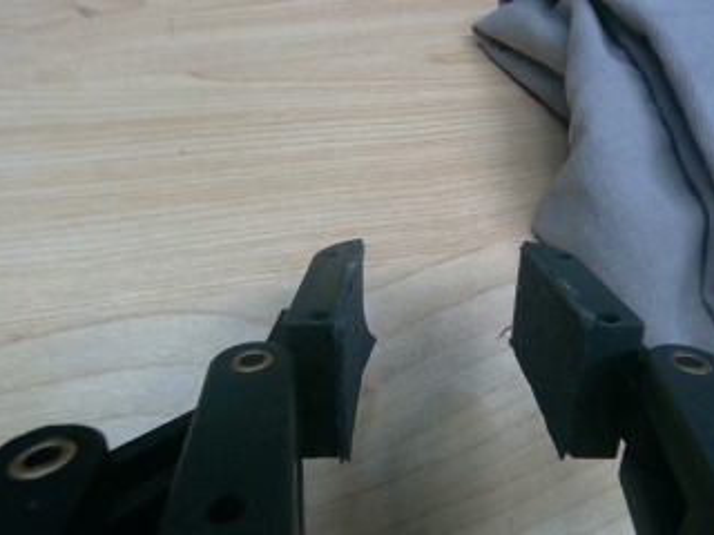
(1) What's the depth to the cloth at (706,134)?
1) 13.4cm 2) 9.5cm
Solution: 1
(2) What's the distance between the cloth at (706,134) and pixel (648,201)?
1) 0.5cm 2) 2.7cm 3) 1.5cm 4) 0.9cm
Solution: 2
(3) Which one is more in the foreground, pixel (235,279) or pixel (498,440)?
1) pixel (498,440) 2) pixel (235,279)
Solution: 1
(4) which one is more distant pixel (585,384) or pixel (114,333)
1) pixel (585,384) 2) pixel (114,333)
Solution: 2
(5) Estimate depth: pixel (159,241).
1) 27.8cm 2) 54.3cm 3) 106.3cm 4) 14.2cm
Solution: 4
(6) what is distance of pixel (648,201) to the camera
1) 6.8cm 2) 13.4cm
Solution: 2
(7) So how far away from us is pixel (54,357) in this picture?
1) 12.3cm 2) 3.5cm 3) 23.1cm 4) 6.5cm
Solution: 1
